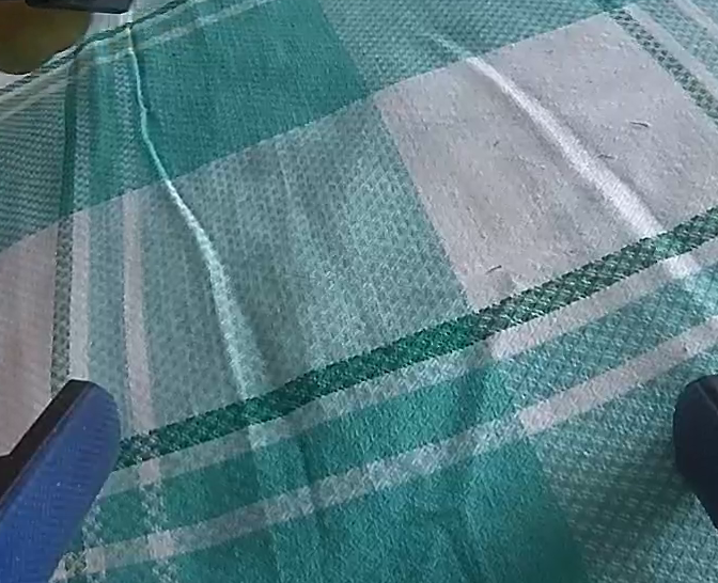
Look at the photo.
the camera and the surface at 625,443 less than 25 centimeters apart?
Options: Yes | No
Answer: Yes
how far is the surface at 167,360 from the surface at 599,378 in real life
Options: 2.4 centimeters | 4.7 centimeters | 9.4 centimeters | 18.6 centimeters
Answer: 9.4 centimeters
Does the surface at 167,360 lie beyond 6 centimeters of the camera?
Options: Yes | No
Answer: Yes
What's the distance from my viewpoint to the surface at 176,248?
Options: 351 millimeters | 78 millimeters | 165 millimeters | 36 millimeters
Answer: 165 millimeters
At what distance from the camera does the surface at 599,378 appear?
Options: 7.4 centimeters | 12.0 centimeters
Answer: 12.0 centimeters
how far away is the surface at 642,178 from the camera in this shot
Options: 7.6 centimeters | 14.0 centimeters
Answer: 14.0 centimeters
